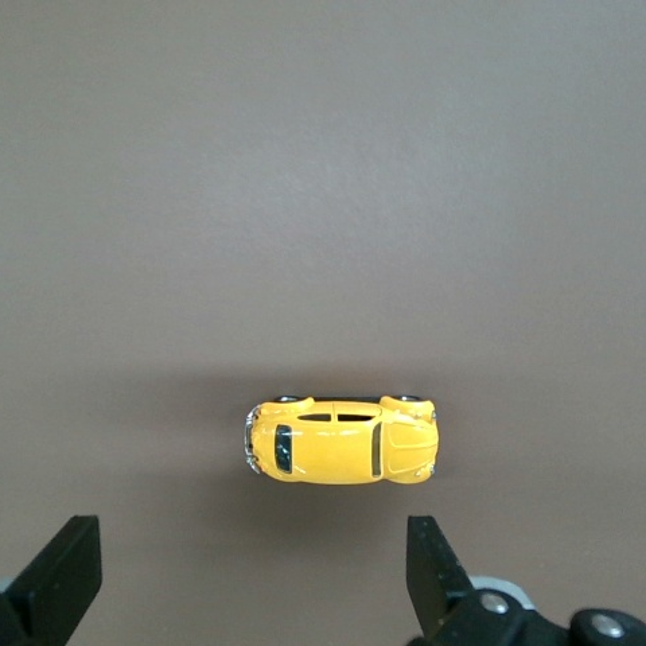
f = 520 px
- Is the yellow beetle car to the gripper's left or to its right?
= right
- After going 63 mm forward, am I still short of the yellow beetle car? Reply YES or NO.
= YES
